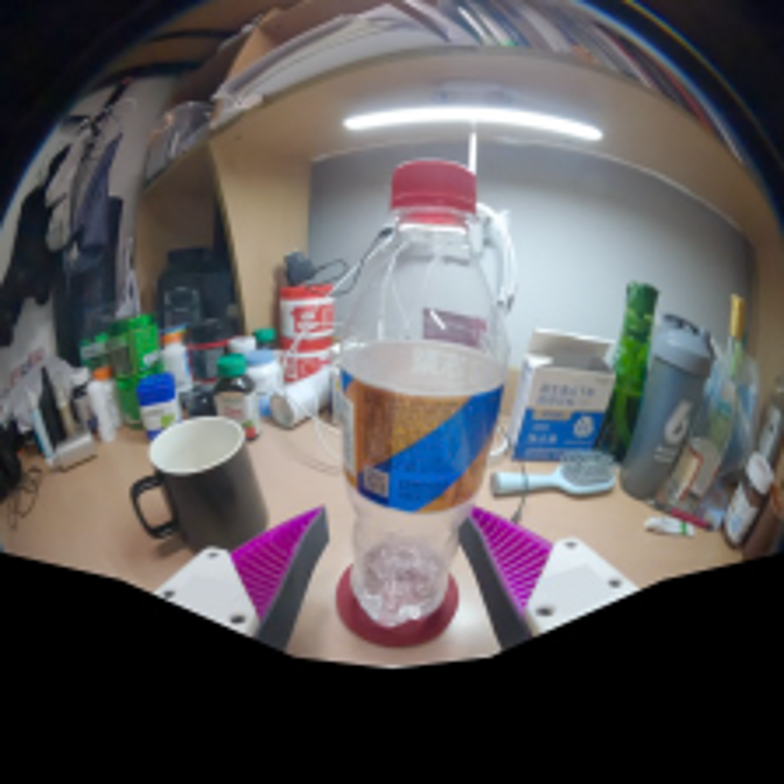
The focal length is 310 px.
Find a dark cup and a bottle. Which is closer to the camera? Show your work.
Dark cup: at (204, 470), depth ≈ 18.0 cm
Bottle: at (421, 337), depth ≈ 8.6 cm
Comparison: 8.6 < 18.0
Closer to the camera: bottle
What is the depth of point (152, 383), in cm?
32.2
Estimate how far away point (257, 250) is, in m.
0.468
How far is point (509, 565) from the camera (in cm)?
8.8
